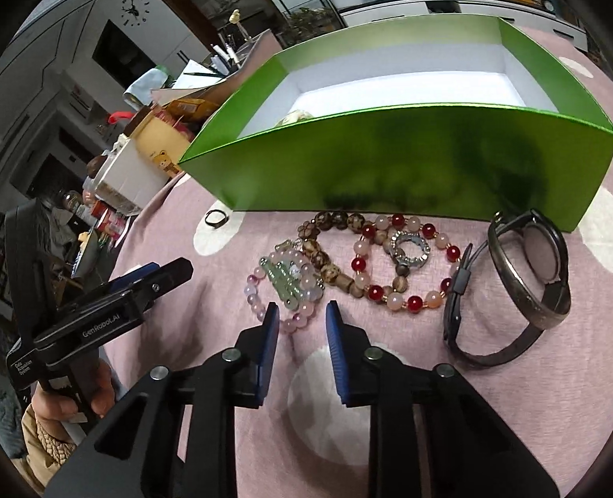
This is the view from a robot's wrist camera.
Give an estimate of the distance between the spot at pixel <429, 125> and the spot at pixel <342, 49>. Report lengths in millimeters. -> They're about 220 millimeters apart.
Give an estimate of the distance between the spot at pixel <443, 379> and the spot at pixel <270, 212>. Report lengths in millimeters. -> They're about 167 millimeters apart.
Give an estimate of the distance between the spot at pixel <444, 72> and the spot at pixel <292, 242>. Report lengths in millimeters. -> They're about 248 millimeters apart.
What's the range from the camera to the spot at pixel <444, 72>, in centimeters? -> Around 17.6 centimeters.
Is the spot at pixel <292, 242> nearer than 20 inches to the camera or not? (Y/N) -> Y
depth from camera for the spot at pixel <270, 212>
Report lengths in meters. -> I'd estimate 0.192 meters.
